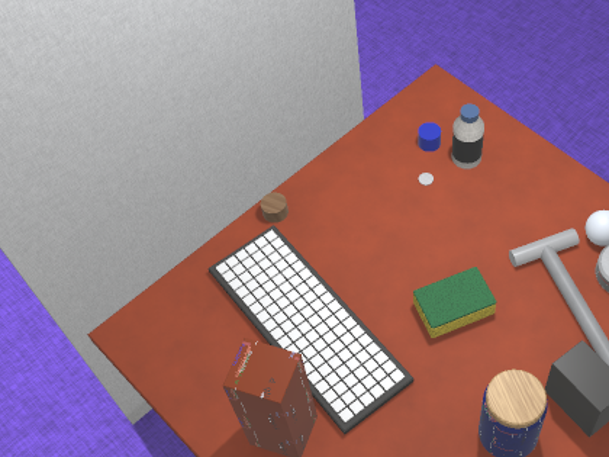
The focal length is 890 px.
Query: What is the Euclidean distance between the jar at pixel (512, 414) and point (334, 393)?
Result: ~0.28 m
Query: What is the Euclidean distance between the box at pixel (271, 398) and the ball at pixel (603, 228)?
Result: ~0.61 m
Query: What is the Euclidean distance between point (164, 264) and point (348, 73)?
Result: ~0.56 m
Query: What is the Euclidean distance between point (348, 353) and the cylinder at pixel (429, 137)?
Result: ~0.42 m
Query: What is the Euclidean distance between point (318, 373) and point (379, 401)?
Result: ~0.10 m
Query: depth of the ball at pixel (603, 228)
Result: ~1.35 m
